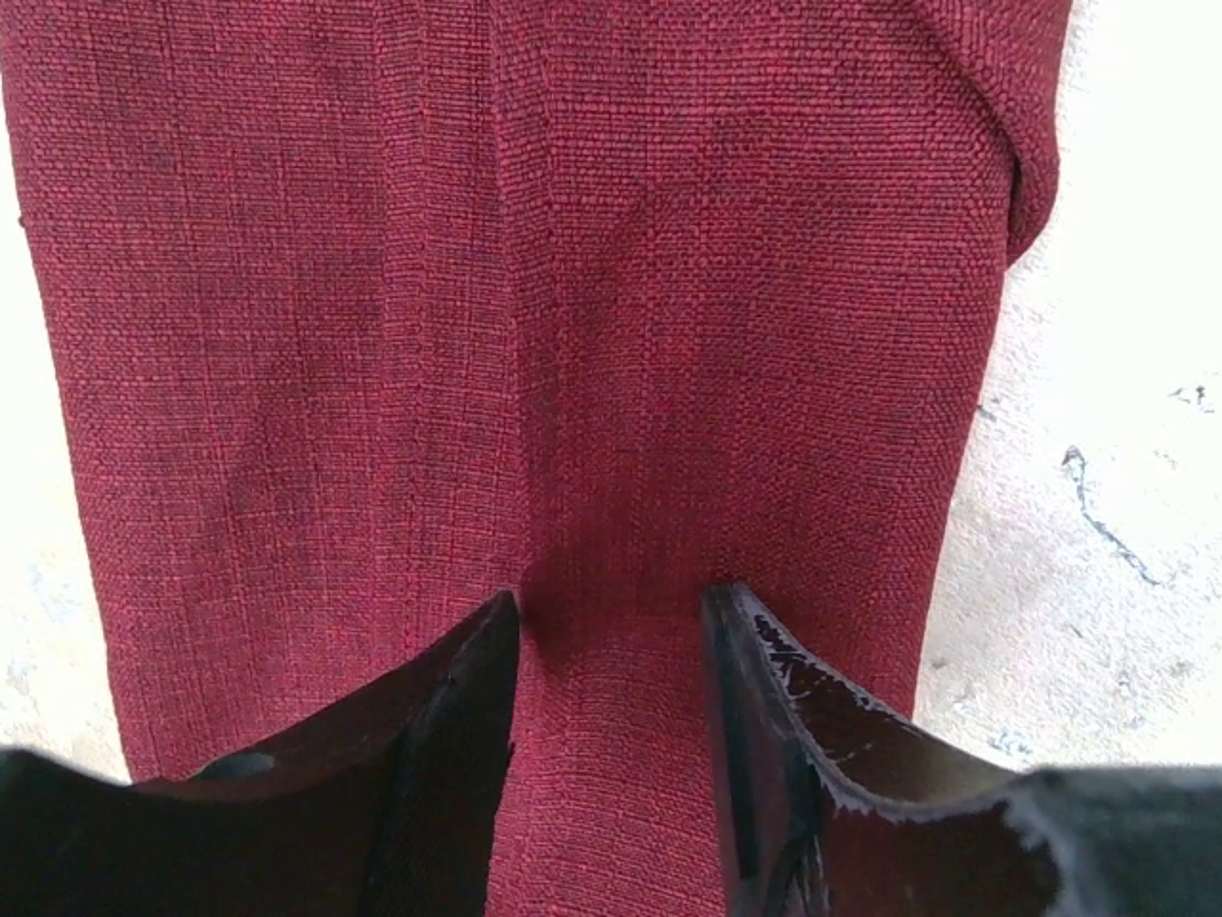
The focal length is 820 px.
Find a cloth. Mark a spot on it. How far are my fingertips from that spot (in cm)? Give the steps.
Where the fingertips would meet: at (622, 605), depth ≈ 14.8 cm
Cloth: at (520, 276), depth ≈ 13.1 cm
Forward = object depth − fingertip depth = 13.1 − 14.8 = -1.7 cm
Right of the fingertips ≈ -1.6 cm
Down from the fingertips ≈ -5.5 cm
Total distance = √(forward² + right² + down²) = √((-1.7)² + (-1.6)² + (-5.5)²) = 6.0 cm
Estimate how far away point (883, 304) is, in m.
0.125
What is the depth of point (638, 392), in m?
0.135
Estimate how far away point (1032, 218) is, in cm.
12.2
